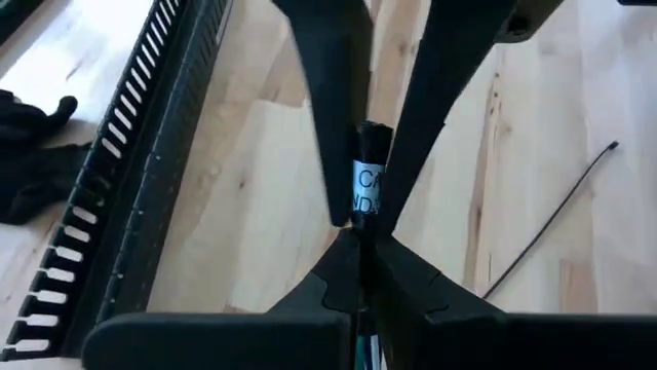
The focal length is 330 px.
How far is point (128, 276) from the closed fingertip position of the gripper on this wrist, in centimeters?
18.1

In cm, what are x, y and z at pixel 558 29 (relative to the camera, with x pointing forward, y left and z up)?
(37.7, -26.1, 18.1)

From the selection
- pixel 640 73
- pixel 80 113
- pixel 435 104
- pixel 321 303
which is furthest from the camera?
pixel 640 73

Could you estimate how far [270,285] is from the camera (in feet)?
0.82

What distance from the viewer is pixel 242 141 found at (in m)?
0.30

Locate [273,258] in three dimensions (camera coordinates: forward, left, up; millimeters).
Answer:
(258, 45, -55)

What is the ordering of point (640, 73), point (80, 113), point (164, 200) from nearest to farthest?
1. point (164, 200)
2. point (80, 113)
3. point (640, 73)

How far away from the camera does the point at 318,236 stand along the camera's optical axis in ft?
0.87

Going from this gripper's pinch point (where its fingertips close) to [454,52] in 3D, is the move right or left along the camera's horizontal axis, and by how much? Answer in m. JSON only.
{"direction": "right", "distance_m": 0.019}

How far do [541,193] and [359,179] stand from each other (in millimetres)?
261

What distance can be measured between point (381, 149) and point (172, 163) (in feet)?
0.74

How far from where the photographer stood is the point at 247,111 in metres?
0.32

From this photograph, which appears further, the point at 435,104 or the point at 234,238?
the point at 234,238

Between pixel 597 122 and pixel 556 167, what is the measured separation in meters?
0.07

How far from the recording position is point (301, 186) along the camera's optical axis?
0.932 feet

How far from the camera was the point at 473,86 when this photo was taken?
0.34 meters

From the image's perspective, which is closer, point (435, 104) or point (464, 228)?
point (435, 104)

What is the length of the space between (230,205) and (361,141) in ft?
0.68

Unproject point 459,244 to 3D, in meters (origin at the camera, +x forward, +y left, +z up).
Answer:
(0.267, -0.103, -0.045)

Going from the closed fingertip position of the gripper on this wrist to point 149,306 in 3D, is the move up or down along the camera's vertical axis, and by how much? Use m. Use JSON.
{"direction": "down", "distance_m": 0.068}

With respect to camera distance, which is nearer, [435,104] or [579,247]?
[435,104]

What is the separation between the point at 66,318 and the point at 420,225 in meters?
0.27

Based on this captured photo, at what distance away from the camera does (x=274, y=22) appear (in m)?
0.37

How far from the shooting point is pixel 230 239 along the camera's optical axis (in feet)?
0.86

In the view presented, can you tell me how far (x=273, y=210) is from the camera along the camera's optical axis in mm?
275

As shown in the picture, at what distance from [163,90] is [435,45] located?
307mm

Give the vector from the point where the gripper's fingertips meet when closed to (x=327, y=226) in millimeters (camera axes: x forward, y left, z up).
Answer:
(160, 13, -13)
